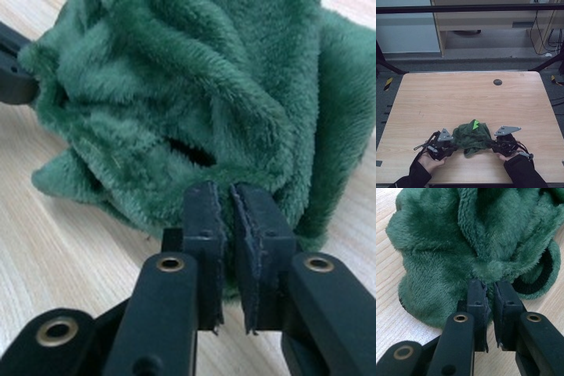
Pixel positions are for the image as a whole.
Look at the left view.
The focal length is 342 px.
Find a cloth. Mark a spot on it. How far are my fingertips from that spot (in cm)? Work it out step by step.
Where the fingertips would meet: pixel (220, 207), depth ≈ 11.2 cm
Cloth: pixel (215, 87), depth ≈ 9.6 cm
Ahead = object depth − fingertip depth = 9.6 − 11.2 = -1.6 cm
Right of the fingertips ≈ -0.3 cm
Down from the fingertips ≈ -3.5 cm
Straight-line distance = √(ahead² + right² + down²) = √((-1.6)² + (-0.3)² + (-3.5)²) = 3.9 cm
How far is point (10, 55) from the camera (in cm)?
16.5
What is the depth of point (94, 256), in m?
0.152
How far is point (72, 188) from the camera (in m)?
0.138
